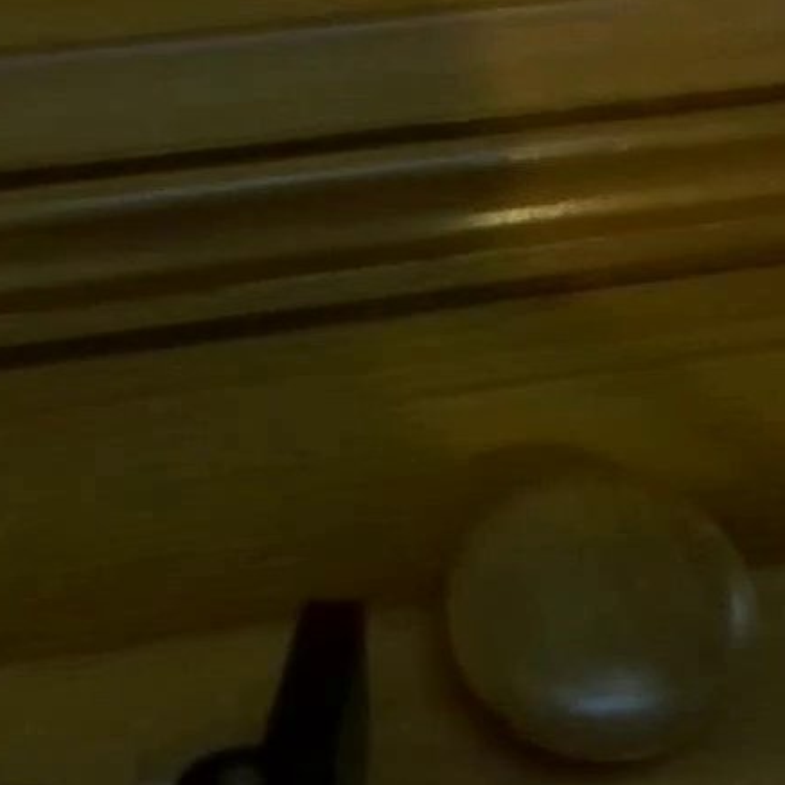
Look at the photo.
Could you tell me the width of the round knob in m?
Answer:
Roughly 0.043 m
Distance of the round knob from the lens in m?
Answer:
Roughly 0.190 m
